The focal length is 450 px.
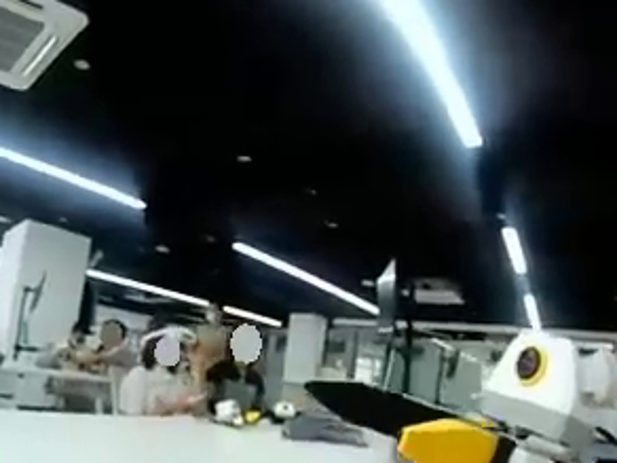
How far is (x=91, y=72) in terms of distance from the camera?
2.681 meters

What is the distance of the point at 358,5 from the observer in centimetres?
214.1

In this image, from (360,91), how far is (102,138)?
2.105m

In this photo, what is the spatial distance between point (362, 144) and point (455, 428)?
10.747 ft

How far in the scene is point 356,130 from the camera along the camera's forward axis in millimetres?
3200

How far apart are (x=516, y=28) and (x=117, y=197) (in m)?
3.886

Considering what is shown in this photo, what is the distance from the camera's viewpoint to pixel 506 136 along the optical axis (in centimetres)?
290.0

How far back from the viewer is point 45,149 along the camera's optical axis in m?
3.534

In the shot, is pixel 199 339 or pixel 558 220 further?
pixel 558 220

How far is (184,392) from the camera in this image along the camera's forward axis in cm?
186.7

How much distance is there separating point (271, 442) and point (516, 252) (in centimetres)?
410.2

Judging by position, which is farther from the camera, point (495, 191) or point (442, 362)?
point (442, 362)

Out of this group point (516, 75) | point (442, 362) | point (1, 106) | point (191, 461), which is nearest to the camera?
point (191, 461)

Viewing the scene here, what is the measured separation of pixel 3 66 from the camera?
2.073 metres

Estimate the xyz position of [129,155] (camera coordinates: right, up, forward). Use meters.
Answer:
(-1.525, 0.729, 3.688)

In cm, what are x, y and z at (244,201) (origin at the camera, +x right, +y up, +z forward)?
(-62.3, 29.9, 437.2)

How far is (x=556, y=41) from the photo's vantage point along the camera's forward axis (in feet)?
6.608

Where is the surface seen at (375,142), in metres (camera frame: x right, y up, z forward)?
(0.493, 0.676, 3.290)

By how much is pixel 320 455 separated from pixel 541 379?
0.941 metres

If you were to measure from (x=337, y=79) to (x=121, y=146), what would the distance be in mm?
1927

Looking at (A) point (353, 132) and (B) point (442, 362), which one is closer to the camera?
(A) point (353, 132)

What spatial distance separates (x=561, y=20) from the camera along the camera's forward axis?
187.2cm

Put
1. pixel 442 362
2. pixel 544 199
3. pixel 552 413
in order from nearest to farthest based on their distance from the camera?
1. pixel 552 413
2. pixel 544 199
3. pixel 442 362
